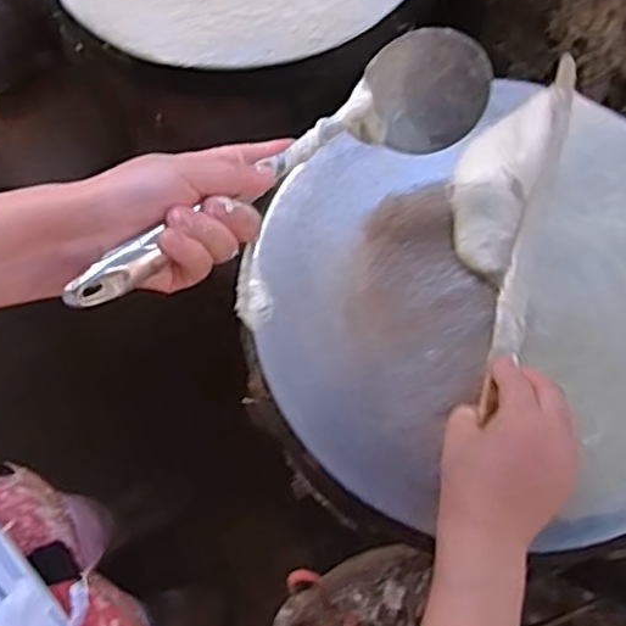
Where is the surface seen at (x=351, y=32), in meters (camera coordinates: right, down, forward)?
(0.032, -0.234, 0.572)

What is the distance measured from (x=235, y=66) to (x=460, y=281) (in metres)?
0.254

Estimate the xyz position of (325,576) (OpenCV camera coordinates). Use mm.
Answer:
(14, 307, 855)

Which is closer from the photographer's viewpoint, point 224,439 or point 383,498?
point 383,498

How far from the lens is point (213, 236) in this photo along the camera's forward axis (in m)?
0.377

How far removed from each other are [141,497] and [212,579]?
0.602 feet

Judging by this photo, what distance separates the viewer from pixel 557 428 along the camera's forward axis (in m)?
0.445

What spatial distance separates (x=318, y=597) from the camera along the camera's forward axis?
852mm

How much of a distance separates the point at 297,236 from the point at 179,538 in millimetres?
831

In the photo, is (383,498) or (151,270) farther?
(383,498)

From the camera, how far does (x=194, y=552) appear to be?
1.229m

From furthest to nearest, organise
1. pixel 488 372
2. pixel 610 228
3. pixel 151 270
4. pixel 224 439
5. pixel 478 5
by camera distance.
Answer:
pixel 224 439 > pixel 478 5 > pixel 610 228 > pixel 488 372 > pixel 151 270

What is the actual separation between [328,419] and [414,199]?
0.189 metres

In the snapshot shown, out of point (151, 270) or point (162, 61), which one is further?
point (162, 61)

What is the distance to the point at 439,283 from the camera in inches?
21.51

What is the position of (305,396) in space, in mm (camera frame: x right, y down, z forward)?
(-7, 62, 536)

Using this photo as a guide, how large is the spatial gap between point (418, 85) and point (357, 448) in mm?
271

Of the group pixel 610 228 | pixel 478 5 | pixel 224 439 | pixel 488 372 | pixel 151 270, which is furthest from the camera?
pixel 224 439

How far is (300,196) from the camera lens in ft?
1.896

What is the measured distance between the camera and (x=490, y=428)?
0.449 meters

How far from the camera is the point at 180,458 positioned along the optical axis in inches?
50.47

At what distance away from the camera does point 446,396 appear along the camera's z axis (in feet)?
1.730

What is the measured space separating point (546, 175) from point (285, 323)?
23.2cm
